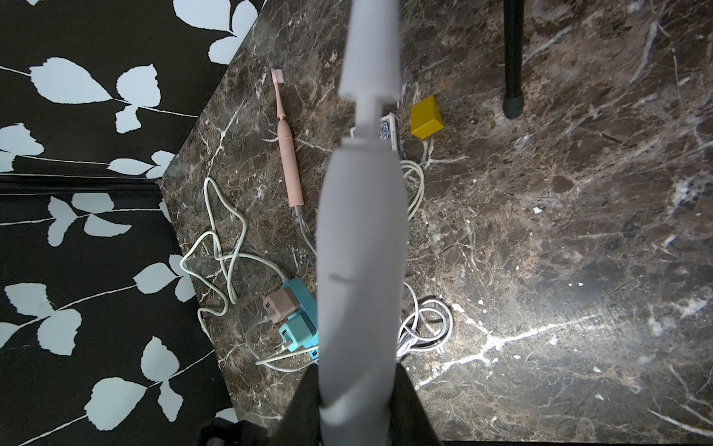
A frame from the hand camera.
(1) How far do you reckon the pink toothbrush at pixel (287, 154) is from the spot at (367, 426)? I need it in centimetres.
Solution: 40.9 centimetres
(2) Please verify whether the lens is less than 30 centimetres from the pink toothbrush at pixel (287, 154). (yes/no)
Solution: No
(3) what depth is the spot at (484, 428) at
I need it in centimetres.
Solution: 31.7 centimetres
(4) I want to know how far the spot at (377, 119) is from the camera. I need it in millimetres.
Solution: 60 millimetres
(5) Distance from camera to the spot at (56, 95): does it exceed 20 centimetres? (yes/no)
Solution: Yes
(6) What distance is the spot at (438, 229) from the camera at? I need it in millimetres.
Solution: 319 millimetres
